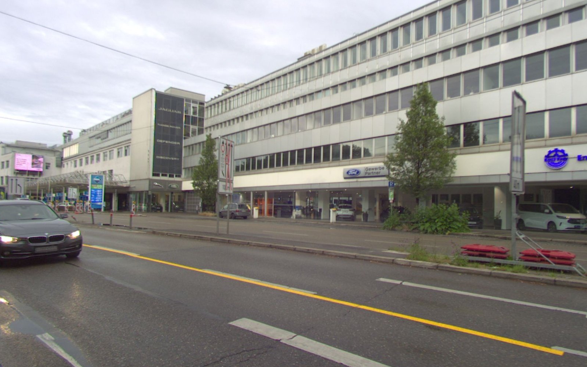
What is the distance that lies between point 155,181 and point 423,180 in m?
45.7

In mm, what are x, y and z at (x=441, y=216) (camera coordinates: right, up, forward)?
(9003, -1975, 22484)

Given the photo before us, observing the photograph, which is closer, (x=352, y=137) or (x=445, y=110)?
(x=445, y=110)

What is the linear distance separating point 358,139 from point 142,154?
132 ft

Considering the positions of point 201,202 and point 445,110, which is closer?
point 445,110

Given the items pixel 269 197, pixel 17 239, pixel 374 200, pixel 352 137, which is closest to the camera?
pixel 17 239

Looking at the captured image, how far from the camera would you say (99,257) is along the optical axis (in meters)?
9.35

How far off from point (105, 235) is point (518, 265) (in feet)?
48.5

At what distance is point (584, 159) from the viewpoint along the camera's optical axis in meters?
20.1

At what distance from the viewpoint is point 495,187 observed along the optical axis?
27.1m

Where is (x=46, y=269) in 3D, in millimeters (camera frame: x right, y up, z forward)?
(-5325, -1793, 7834)

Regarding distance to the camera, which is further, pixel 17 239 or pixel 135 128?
pixel 135 128

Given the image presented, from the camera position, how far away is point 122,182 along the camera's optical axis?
66261 mm

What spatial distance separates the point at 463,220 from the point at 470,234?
141 centimetres

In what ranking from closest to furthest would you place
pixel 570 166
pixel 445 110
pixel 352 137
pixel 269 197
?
pixel 570 166 < pixel 445 110 < pixel 352 137 < pixel 269 197

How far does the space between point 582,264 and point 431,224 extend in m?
16.2

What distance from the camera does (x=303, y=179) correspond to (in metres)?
37.5

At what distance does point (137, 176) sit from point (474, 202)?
49.8 m

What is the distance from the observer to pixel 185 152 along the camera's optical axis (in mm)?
61337

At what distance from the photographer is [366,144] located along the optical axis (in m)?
33.8

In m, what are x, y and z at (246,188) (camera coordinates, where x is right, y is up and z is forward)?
(-5.81, -0.57, 45.45)

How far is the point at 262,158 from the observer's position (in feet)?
156

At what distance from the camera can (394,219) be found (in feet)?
83.4
